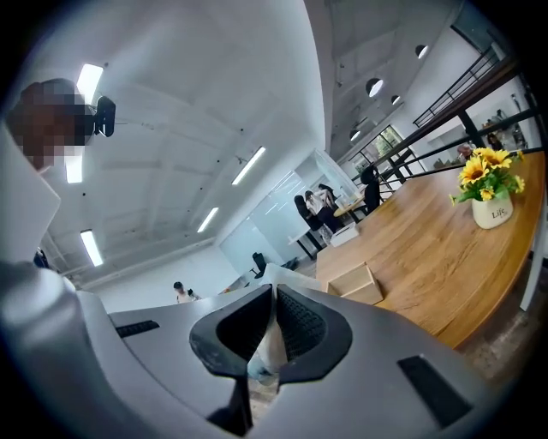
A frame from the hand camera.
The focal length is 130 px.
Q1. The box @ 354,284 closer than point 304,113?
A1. yes

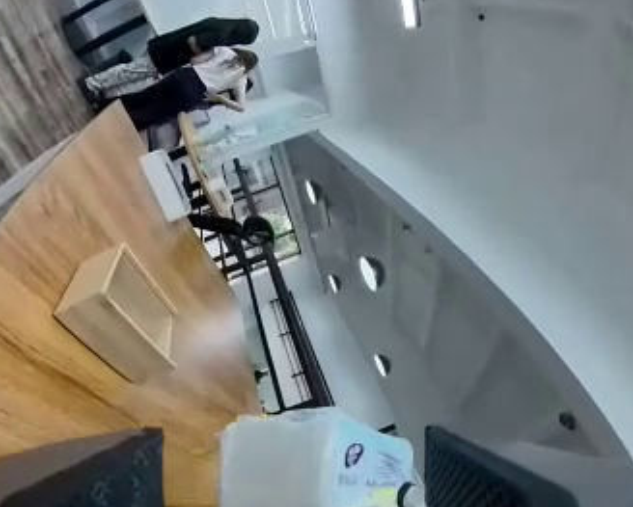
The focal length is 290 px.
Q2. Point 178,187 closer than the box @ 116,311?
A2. no

